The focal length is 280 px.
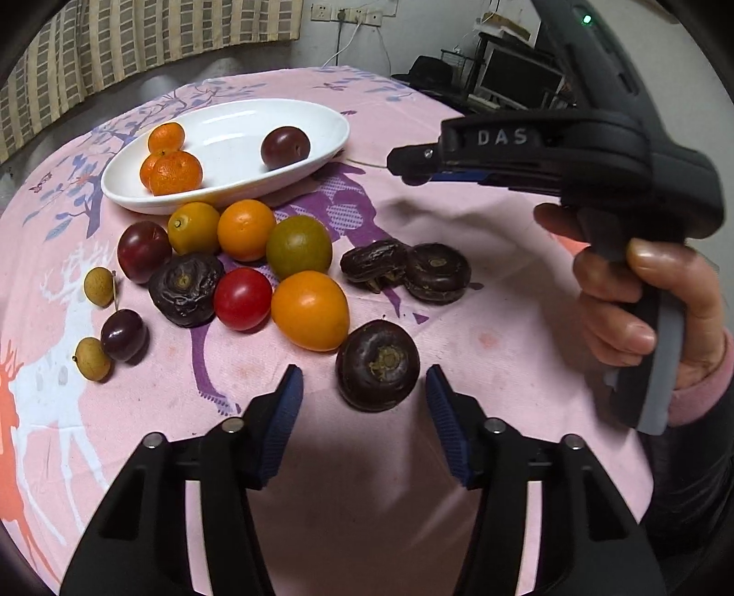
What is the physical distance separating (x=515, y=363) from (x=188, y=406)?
0.174 meters

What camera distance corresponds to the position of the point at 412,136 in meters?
0.304

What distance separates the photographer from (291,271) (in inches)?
5.45

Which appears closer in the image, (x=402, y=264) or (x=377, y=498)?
(x=377, y=498)

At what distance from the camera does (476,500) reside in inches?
3.86

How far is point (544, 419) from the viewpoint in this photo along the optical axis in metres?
0.121

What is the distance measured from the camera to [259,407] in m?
0.085

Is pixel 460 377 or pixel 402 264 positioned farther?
pixel 402 264

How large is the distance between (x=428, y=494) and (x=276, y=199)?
0.215 m

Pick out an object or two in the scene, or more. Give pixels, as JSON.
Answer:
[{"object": "dark water chestnut", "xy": [377, 365]}, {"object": "plate", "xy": [230, 184]}]

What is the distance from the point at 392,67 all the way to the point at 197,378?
1.488 metres

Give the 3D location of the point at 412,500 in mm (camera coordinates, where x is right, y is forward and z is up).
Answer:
(21, 98, -85)

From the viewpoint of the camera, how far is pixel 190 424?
10.4cm

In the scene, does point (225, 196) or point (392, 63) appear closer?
point (225, 196)

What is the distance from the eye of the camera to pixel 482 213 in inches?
8.82

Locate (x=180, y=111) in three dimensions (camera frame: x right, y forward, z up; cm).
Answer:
(-31.3, 32.5, 32.7)

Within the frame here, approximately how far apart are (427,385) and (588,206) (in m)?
0.103

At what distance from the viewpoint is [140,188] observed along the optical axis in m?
0.188
